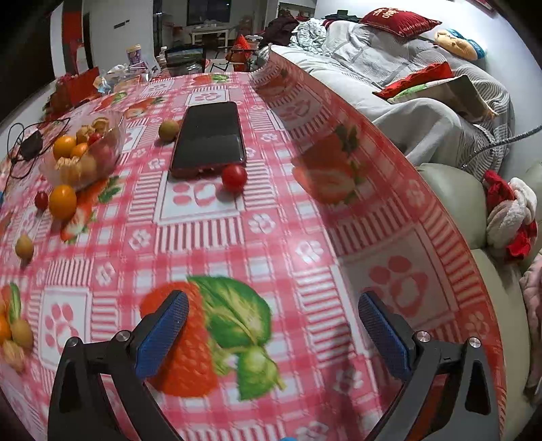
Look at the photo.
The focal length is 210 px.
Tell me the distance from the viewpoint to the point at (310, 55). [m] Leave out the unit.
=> 1.219
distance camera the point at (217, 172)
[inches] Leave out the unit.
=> 7.1
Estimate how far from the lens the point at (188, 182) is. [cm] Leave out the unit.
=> 17.3
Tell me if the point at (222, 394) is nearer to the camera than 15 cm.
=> Yes.
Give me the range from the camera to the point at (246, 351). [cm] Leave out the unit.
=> 10.4
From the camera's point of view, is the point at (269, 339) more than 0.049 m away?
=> Yes.
